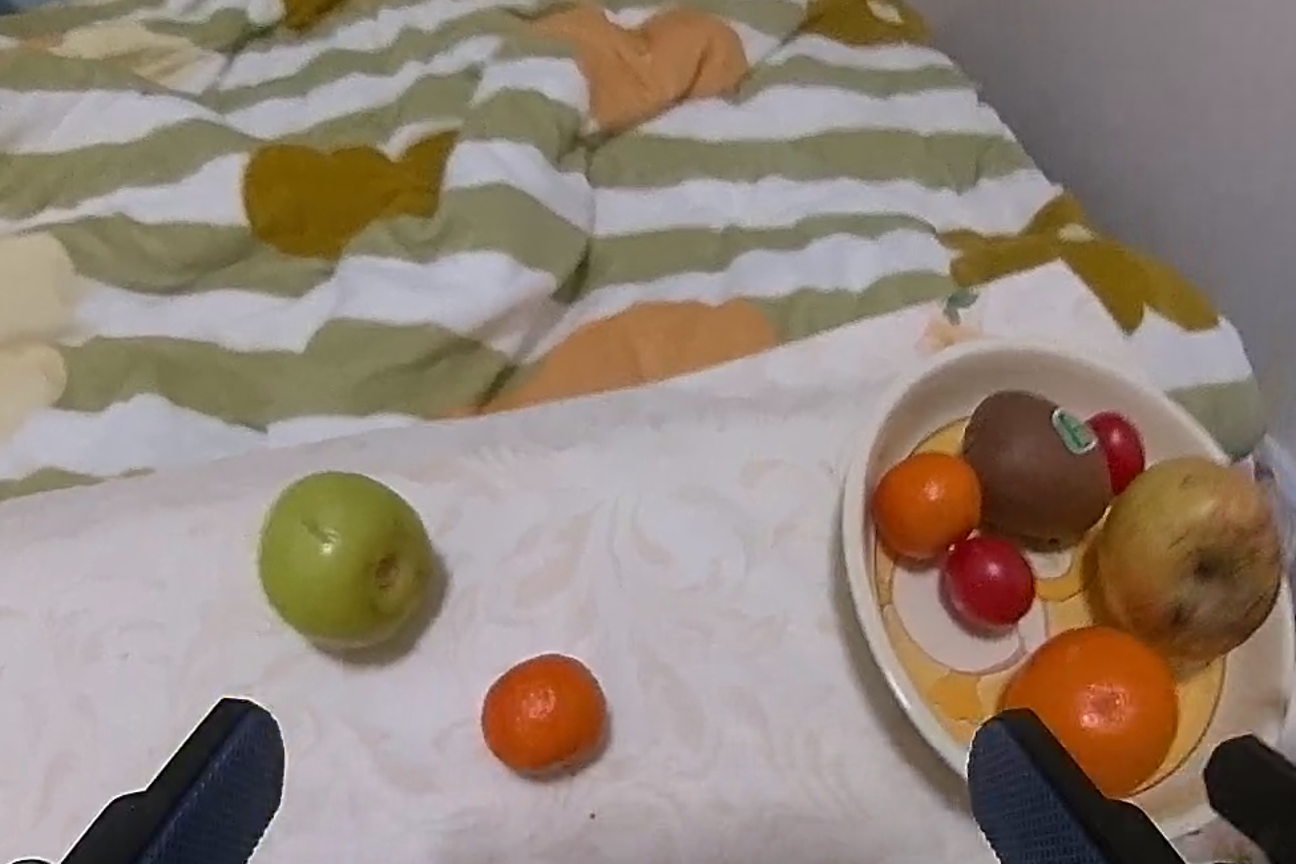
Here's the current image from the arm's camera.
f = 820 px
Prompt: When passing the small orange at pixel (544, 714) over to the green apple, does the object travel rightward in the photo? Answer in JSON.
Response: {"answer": "no"}

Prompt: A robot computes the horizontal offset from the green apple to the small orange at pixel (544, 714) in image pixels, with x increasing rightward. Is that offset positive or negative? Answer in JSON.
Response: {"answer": "positive"}

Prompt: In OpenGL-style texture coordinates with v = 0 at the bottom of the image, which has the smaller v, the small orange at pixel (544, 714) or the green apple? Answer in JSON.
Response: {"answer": "the small orange"}

